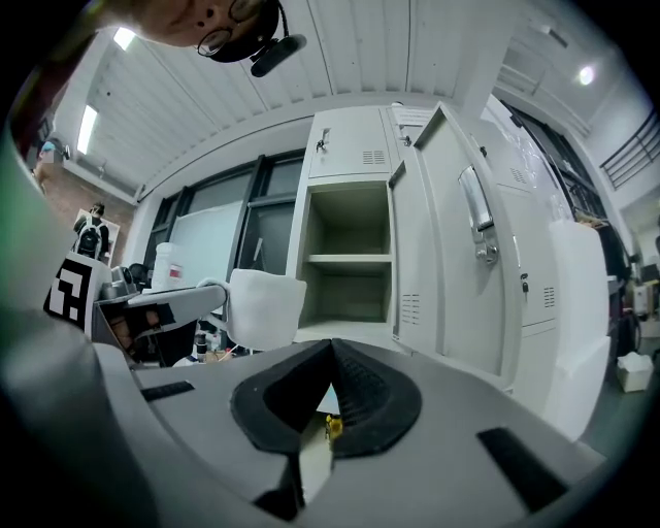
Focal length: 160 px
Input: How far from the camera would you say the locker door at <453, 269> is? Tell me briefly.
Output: The camera sees the locker door at <453, 269> at a depth of 193 mm.
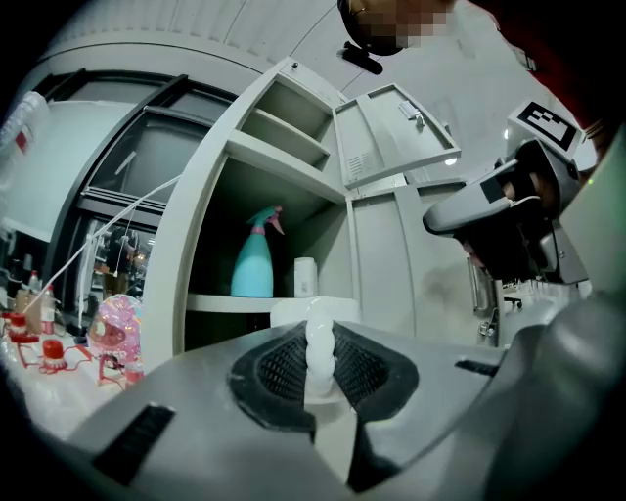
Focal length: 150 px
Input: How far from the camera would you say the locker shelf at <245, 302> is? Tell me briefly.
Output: The camera sees the locker shelf at <245, 302> at a depth of 187 mm.
